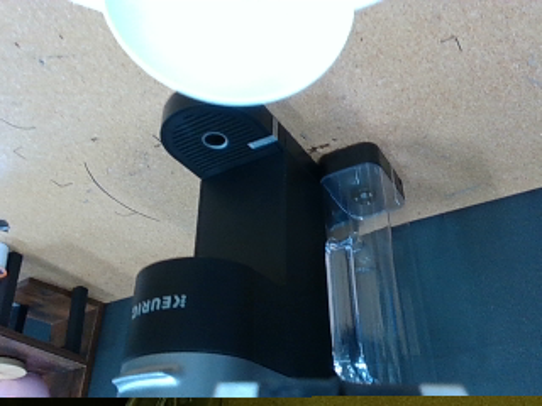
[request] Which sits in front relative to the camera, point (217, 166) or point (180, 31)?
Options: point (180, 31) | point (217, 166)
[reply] point (180, 31)
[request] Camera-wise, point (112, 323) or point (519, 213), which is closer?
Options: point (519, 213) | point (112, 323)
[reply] point (519, 213)
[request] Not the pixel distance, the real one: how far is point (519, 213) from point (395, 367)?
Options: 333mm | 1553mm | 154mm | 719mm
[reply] 333mm
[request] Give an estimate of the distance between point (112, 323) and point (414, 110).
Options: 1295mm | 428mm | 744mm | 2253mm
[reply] 744mm
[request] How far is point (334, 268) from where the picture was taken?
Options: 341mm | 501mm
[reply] 501mm
